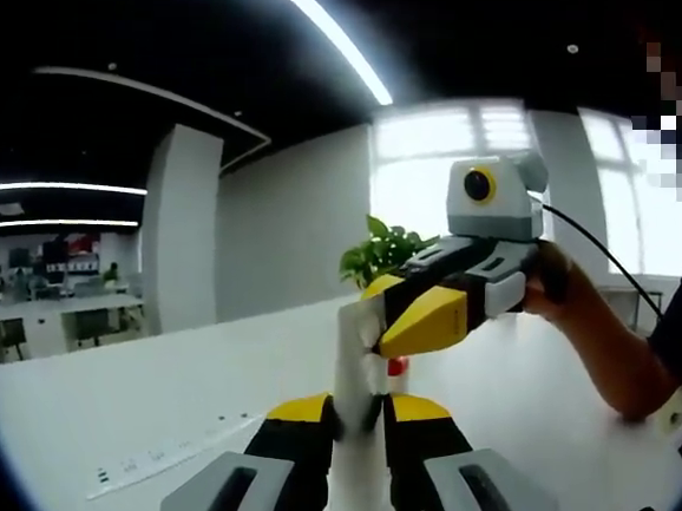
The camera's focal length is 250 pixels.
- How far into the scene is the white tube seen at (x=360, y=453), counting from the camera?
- ~0.09 metres.
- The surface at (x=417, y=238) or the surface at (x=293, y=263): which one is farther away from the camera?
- The surface at (x=293, y=263).
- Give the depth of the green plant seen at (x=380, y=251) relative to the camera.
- ~0.81 metres.
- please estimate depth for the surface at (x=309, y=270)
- ~2.79 metres.
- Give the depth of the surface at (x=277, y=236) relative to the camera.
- ~3.04 metres.
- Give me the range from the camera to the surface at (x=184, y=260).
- ~2.21 metres.
